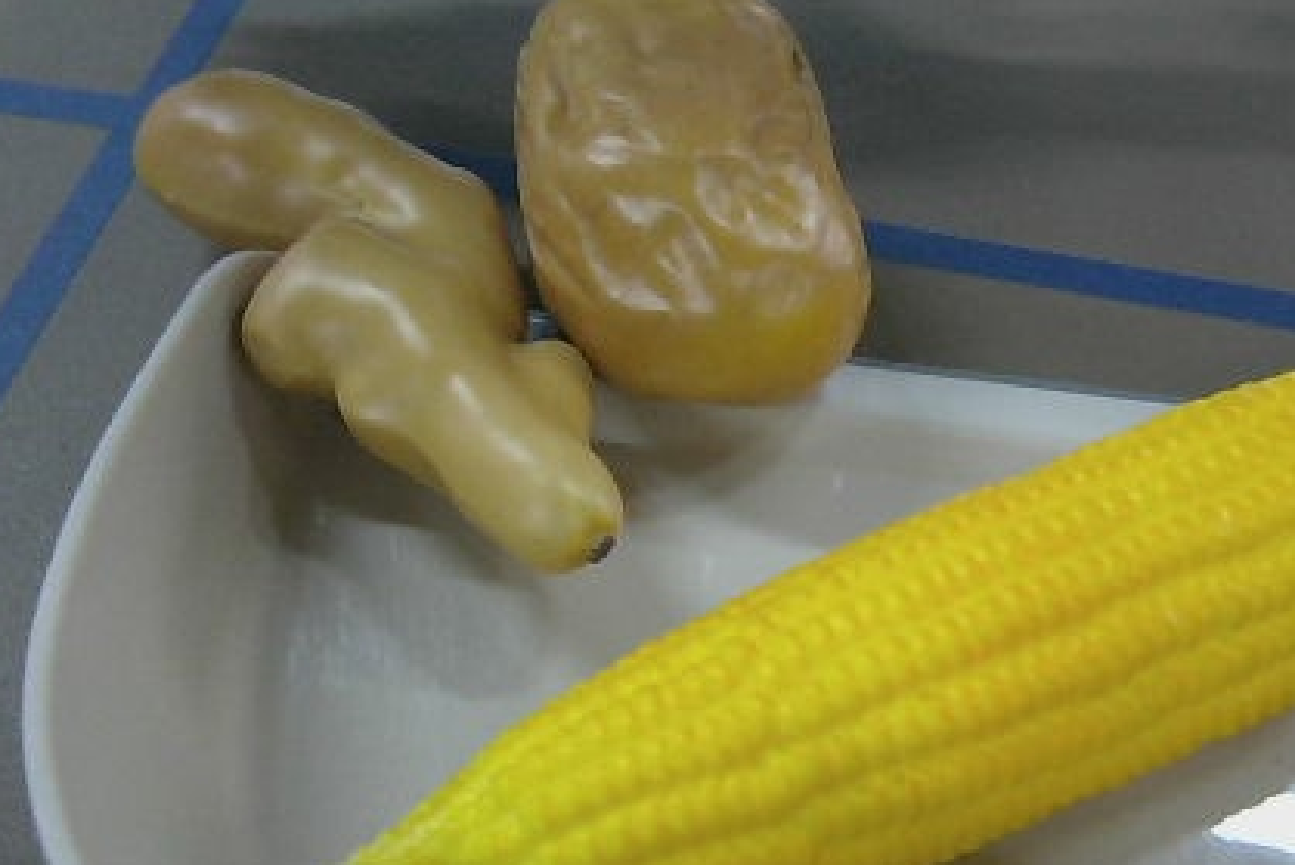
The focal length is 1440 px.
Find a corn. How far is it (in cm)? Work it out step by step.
Pixel: (1092, 615)
Edge pixels: (848, 548), (978, 846)
Size in pixels = √((978 - 848)² + (846 - 548)²) = 325 px
Real size ≈ 4.5 cm
Depth = focal length · real size / size in pixels = 1440 · 4.5 / 325 = 19.9 cm
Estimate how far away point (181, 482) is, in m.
0.224
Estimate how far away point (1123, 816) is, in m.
0.229
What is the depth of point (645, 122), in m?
0.235
